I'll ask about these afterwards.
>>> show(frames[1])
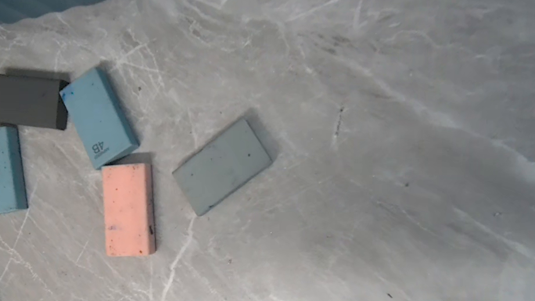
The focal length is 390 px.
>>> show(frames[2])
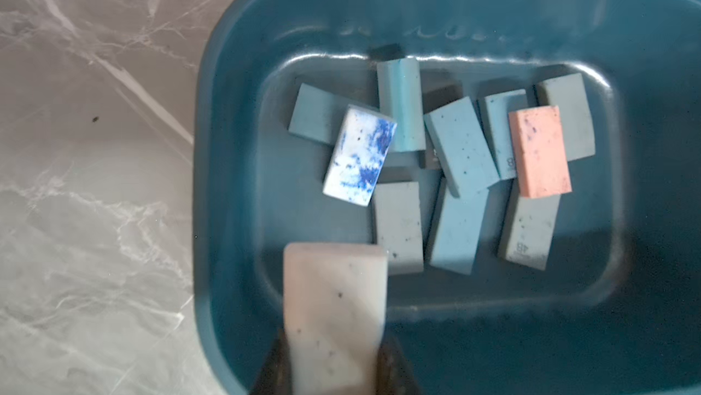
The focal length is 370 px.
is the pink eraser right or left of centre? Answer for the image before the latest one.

Left

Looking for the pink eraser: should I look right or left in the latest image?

Right

